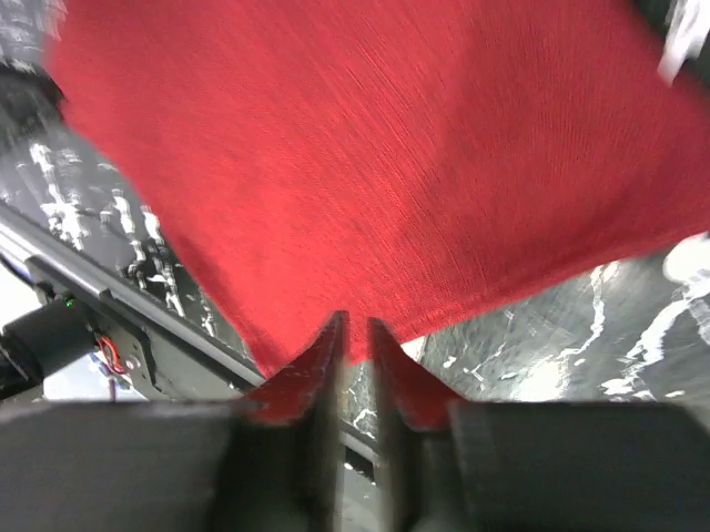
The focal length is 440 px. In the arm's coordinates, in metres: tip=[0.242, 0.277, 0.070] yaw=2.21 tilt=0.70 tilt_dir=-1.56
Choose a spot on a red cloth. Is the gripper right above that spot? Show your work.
Red cloth: at (413, 163)
Spot straight below the gripper: (420, 271)
Error right in the picture ≈ -0.006 m
Error up in the picture ≈ 0.046 m
Picture right, in the arm's axes = (cos(yaw), sin(yaw)) = (cos(2.21), sin(2.21)) = (-0.597, 0.803)
Picture up, in the arm's axes = (-sin(yaw), cos(yaw)) = (-0.803, -0.597)
Move = error right × picture right + error up × picture up = -0.006 × (-0.597, 0.803) + 0.046 × (-0.803, -0.597) = (-0.033, -0.032) m
New position = tip + move = (0.242, 0.277) + (-0.033, -0.032) = (0.209, 0.245) m
Length of the move = √((-0.033)² + (-0.032)²) = 0.046 m
Lined up (within 0.02 m)? 0.046 ≥ 0.02, so no
